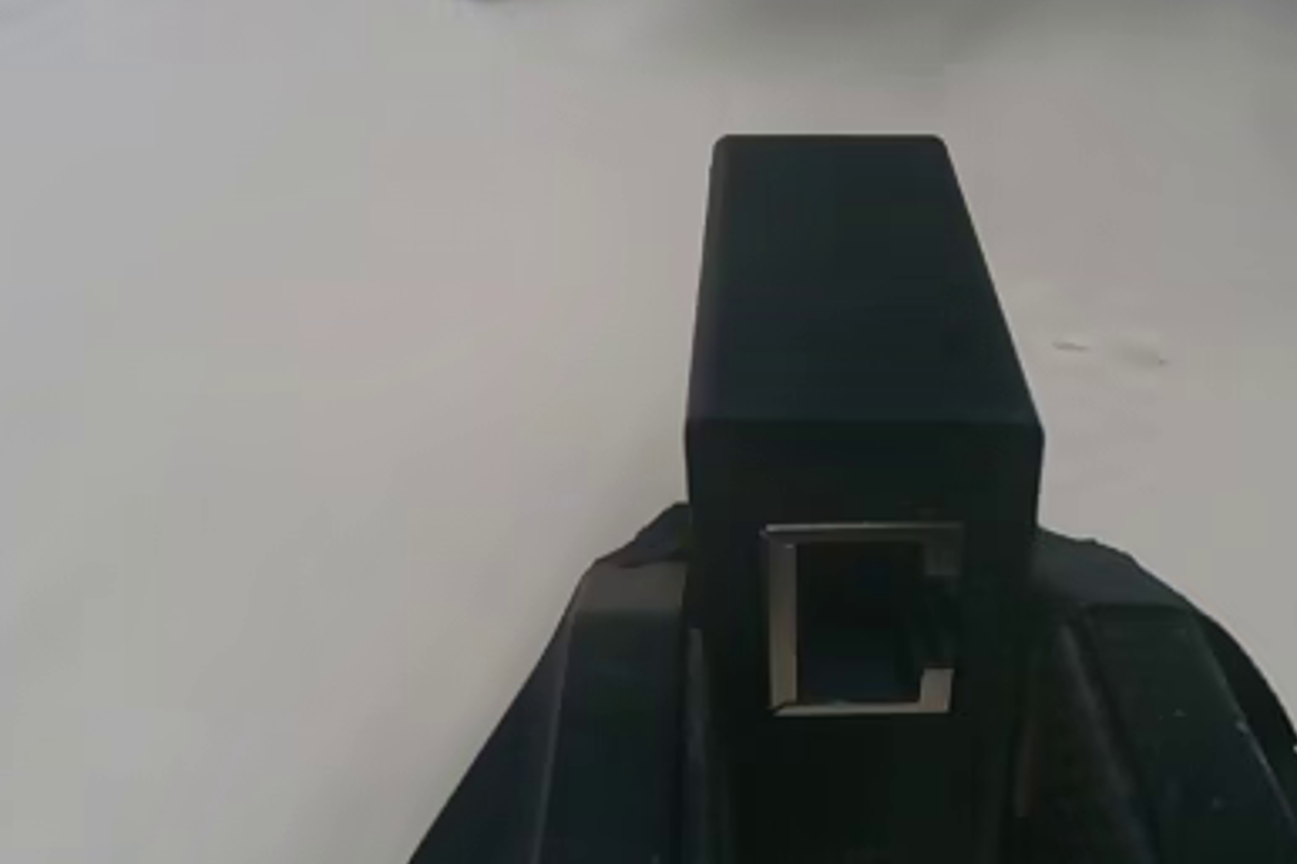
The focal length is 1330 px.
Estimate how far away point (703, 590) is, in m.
0.08
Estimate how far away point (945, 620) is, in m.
0.08
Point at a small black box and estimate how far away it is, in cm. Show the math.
Position in the image: (858, 421)
Opposite edges: (693, 601), (1026, 601)
Size in the image = 1026 − 693 = 333 px
Physical size ≈ 1.9 cm
Distance from the camera = focal length × physical size ÷ size in the image = 1330 × 1.9 ÷ 333 = 7.6 cm
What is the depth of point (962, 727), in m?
0.08
